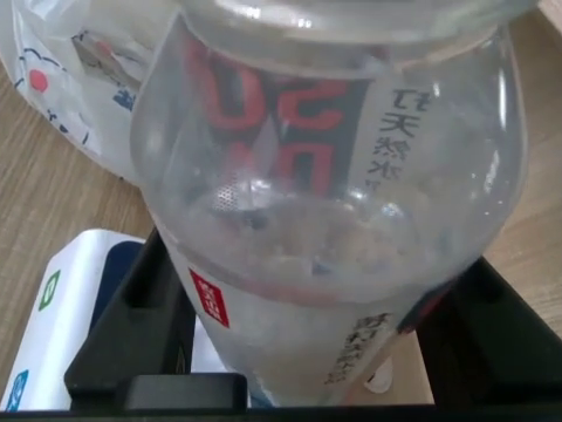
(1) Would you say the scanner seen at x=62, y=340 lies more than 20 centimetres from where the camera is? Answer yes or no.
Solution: no
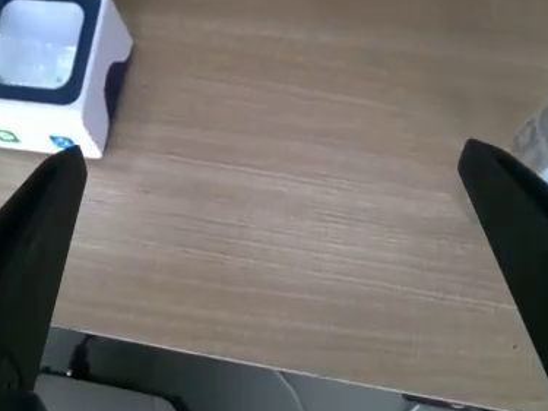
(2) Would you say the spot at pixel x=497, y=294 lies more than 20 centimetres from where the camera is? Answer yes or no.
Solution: yes
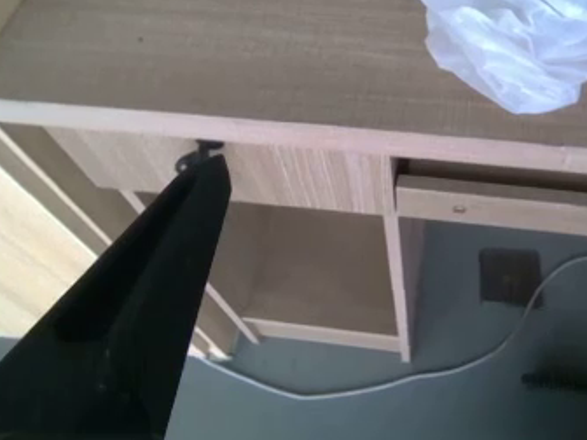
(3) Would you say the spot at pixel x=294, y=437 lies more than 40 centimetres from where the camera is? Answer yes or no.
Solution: yes
